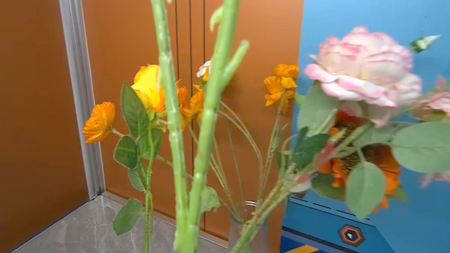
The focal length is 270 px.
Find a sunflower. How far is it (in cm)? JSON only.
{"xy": [97, 128], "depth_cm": 36.6}
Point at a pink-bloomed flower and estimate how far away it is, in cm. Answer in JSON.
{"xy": [361, 68], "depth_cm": 18.6}
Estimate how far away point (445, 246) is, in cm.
46.8
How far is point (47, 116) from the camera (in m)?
0.760
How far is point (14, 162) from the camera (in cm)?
70.5
